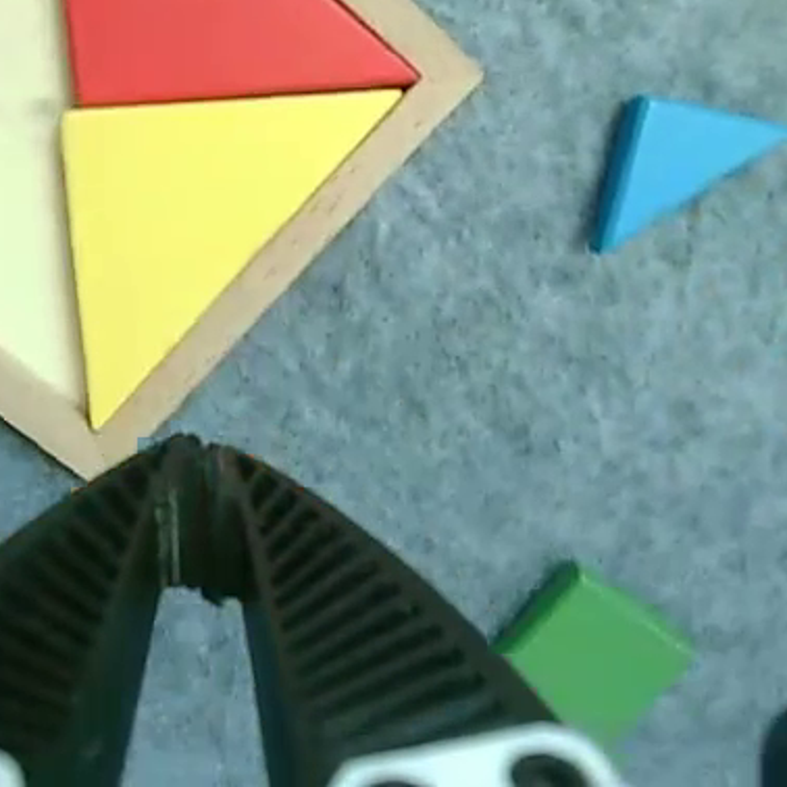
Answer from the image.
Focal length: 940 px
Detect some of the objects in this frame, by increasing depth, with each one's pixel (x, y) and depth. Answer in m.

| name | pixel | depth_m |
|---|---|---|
| yellow triangle block | [169, 205] | 0.186 |
| green block | [600, 658] | 0.211 |

